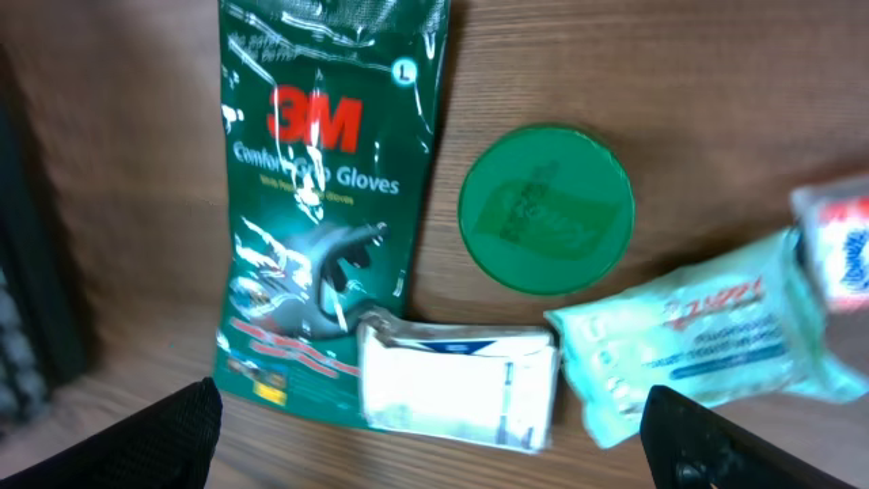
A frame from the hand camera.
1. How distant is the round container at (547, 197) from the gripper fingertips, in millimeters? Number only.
96
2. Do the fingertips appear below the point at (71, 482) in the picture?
Nope
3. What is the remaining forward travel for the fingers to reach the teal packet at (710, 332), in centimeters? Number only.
10.2
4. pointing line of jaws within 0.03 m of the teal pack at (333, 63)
Nope
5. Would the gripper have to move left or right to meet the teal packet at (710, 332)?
right
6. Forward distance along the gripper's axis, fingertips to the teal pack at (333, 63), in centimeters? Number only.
19.3
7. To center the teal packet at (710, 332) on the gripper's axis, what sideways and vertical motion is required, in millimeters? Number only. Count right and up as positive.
[134, -55]
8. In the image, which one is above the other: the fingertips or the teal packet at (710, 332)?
The teal packet at (710, 332)
